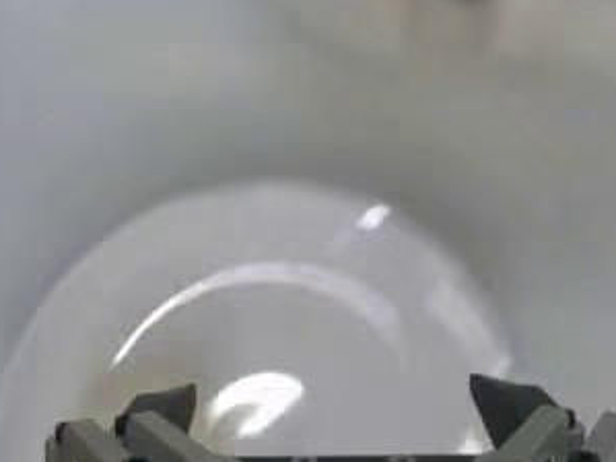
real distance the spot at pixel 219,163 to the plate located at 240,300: 3 inches
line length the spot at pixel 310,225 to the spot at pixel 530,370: 7 inches
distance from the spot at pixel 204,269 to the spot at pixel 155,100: 4 inches
